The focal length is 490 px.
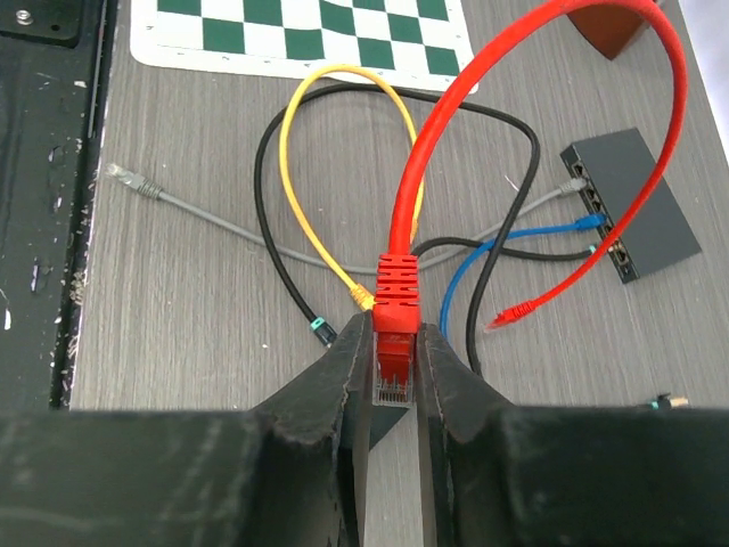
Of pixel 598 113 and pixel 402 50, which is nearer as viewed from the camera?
pixel 402 50

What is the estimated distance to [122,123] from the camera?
41.9 cm

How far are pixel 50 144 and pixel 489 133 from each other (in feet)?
1.29

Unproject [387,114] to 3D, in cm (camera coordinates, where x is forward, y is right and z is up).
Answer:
(48.6, 2.4, 15.7)

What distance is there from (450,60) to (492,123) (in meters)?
0.08

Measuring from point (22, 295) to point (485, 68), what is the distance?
35.9 cm

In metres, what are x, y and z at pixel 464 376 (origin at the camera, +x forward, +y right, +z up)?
(0.096, 0.020, -0.020)

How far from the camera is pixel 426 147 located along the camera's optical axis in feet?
0.46

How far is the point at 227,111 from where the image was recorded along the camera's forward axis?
44.5 centimetres

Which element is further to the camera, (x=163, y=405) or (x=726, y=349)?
(x=726, y=349)

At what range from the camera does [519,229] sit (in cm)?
48.3

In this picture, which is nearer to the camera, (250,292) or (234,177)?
(250,292)

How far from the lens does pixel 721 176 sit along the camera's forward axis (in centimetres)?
58.5

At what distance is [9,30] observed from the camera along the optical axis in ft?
1.35

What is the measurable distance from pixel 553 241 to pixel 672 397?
0.20 m

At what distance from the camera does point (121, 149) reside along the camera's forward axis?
0.41m

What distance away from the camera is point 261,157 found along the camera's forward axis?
0.41m

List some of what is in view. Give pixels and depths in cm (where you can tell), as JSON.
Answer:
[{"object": "table", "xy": [205, 284], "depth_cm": 39.5}, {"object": "red cable", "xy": [422, 160]}, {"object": "switch", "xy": [629, 194]}]
